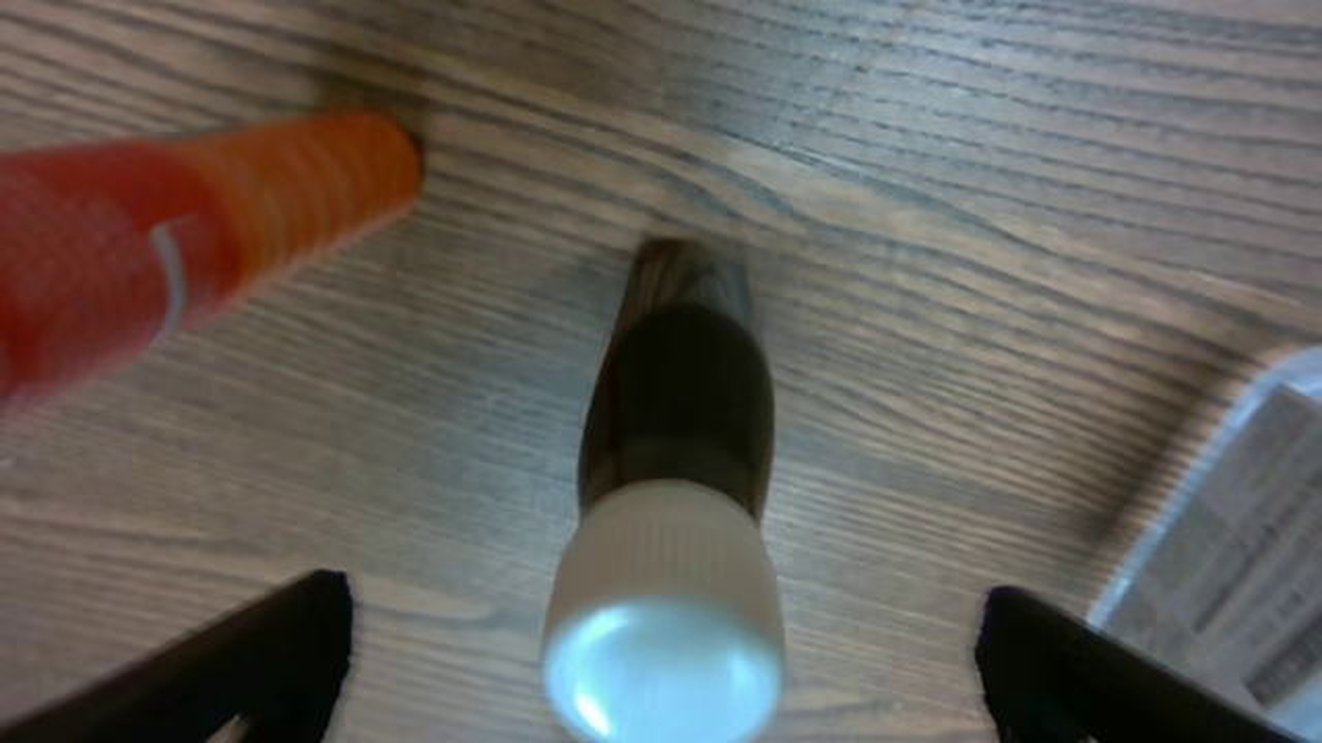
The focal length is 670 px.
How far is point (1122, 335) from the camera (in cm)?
17.2
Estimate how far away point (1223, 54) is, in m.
0.145
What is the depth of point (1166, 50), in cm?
14.6
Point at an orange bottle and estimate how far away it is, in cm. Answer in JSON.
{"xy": [149, 223], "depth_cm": 8.7}
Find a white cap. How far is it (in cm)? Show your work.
Pixel: (664, 640)
Opposite edges: (548, 611), (779, 611)
Apparent span = 779 − 548 = 231 px
Actual span ≈ 2.8 cm
Depth = focal length × actual span ÷ apparent span = 670 × 2.8 ÷ 231 = 8.1 cm
